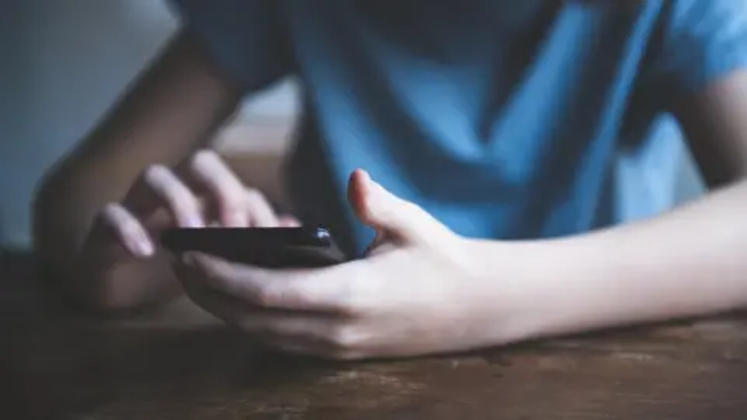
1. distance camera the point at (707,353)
around 863 millimeters
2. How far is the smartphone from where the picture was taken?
around 812 millimeters
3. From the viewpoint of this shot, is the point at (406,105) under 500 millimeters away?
no
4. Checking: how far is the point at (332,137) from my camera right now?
around 1108 millimeters
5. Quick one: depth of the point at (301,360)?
around 857 millimeters
